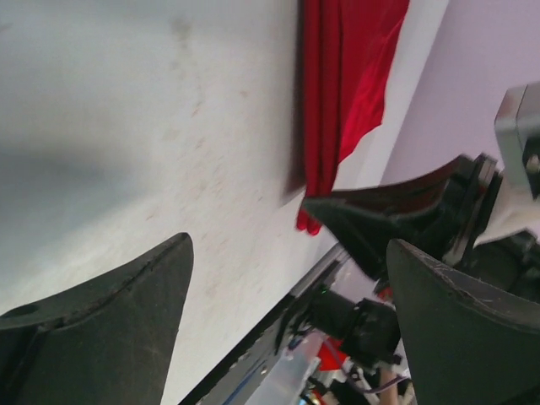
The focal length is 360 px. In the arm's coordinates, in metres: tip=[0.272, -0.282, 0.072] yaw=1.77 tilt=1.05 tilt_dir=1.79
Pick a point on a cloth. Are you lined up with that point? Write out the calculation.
Cloth: at (337, 107)
Going straight down, the gripper lands at: (170, 190)
Error right in the image ≈ 0.133 m
Error up in the image ≈ -0.025 m, after correcting for the viewing angle (in raw pixels, the point is above the landing spot)
Image right, in the arm's axes = (cos(yaw), sin(yaw)) = (cos(1.77), sin(1.77)) = (-0.198, 0.980)
Image up, in the arm's axes = (-sin(yaw), cos(yaw)) = (-0.980, -0.198)
Move = error right * image right + error up * image up = 0.133 * (-0.198, 0.980) + (-0.025) * (-0.980, -0.198) = (-0.002, 0.135) m
Goal = tip + move = (0.272, -0.282) + (-0.002, 0.135) = (0.270, -0.147) m
Distance to move = sqrt((-0.002)^2 + 0.135^2) = 0.135 m
Lined up (within 0.02 m)? 0.135 >= 0.02, so no
